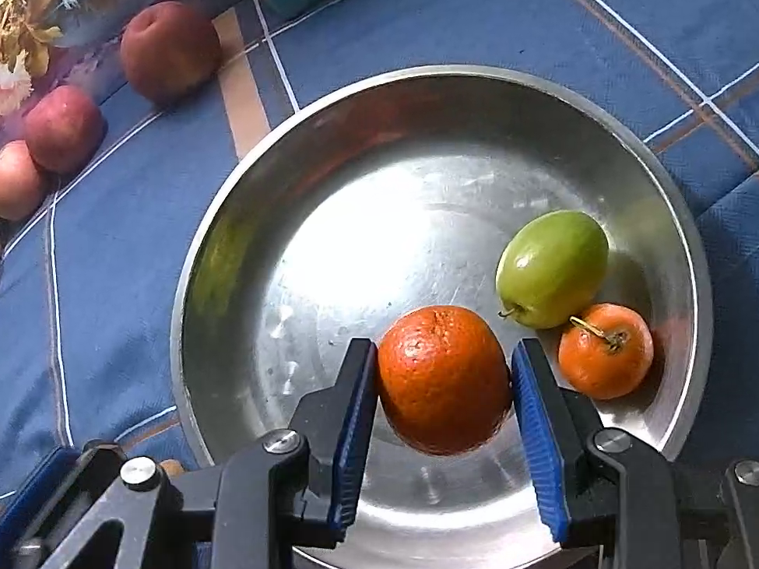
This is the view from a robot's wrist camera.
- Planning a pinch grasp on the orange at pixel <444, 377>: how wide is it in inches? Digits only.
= 1.2
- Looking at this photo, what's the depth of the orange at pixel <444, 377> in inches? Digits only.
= 4.1
